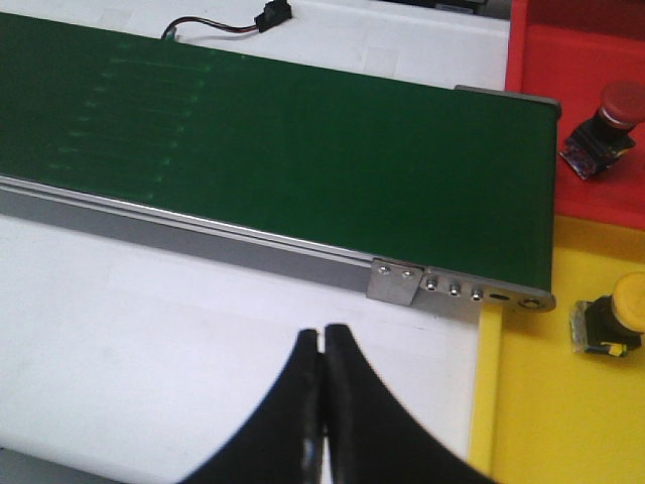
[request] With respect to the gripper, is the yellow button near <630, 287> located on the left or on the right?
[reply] Right.
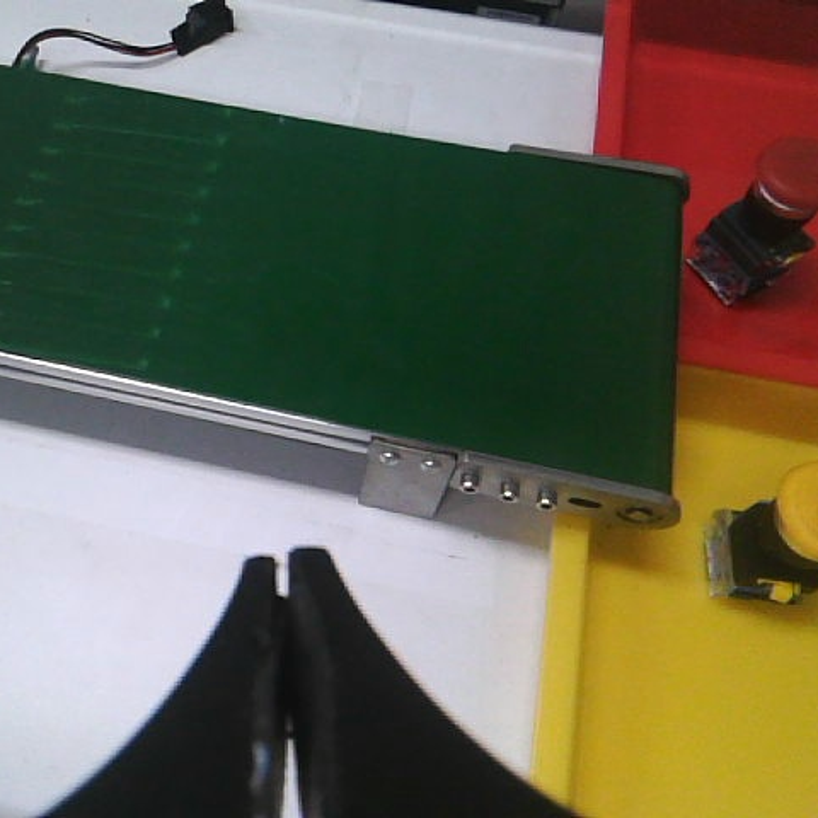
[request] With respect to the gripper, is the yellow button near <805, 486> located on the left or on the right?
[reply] Right.
